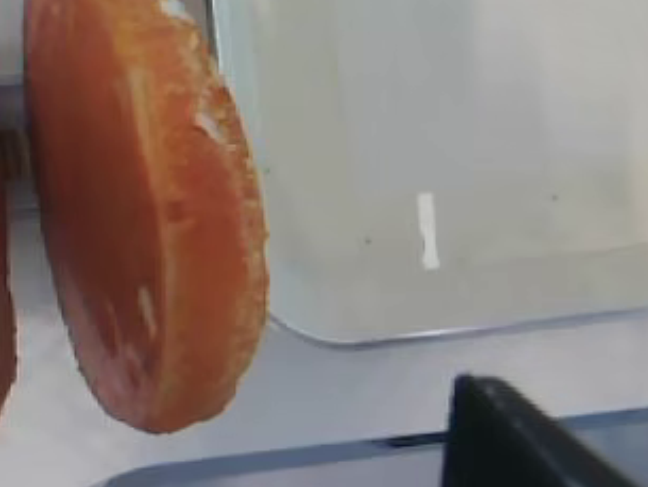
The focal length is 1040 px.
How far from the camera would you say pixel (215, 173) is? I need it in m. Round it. ~0.16 metres.
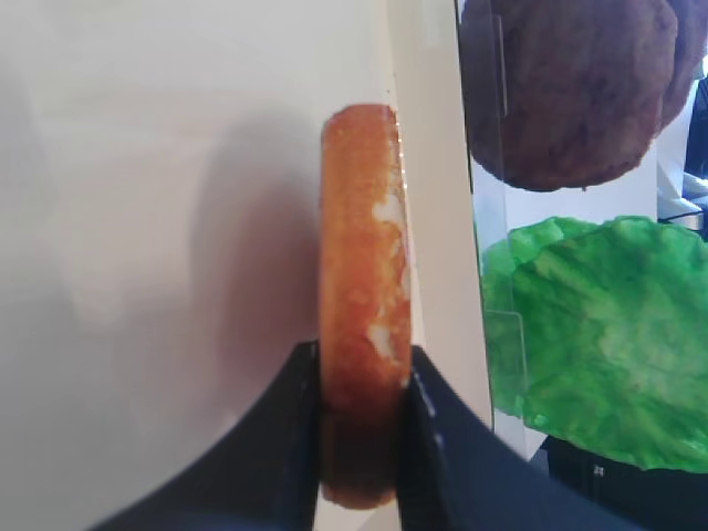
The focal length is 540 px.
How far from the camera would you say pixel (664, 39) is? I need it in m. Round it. ~0.17 metres.
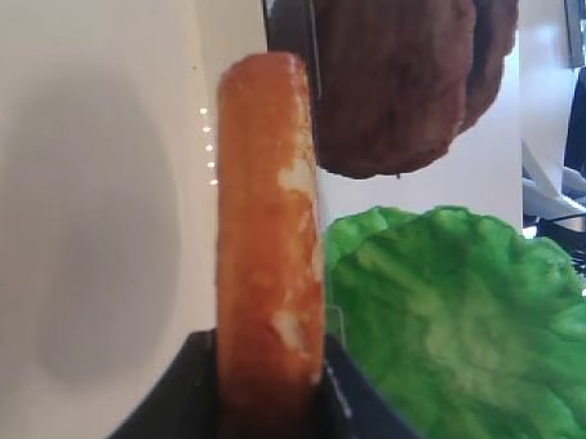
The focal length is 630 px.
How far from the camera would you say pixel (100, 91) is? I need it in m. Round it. ~0.19 metres.
